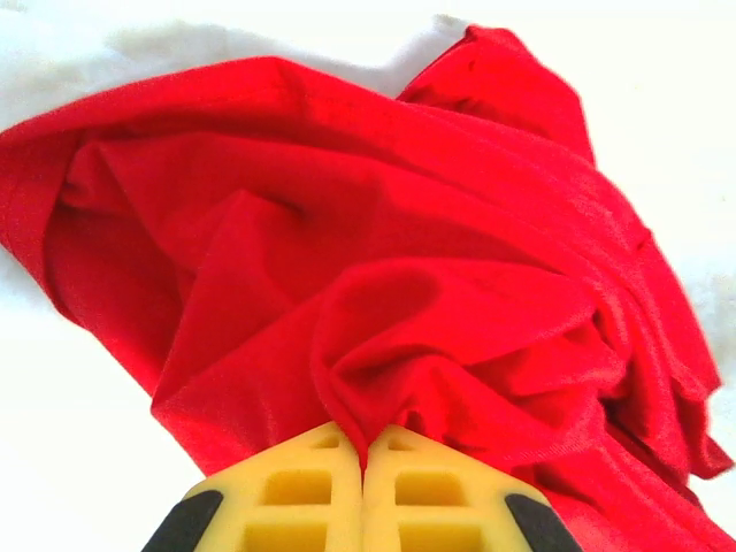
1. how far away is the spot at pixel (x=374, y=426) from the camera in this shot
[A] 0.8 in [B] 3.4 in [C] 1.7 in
B
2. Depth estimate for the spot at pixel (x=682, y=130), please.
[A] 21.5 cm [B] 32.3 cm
B
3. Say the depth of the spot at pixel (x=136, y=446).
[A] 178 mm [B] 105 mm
A
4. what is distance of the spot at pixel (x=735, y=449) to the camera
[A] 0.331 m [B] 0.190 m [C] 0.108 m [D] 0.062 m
A
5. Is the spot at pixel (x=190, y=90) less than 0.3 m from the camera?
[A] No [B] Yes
B
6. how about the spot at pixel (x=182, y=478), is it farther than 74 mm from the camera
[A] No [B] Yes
B
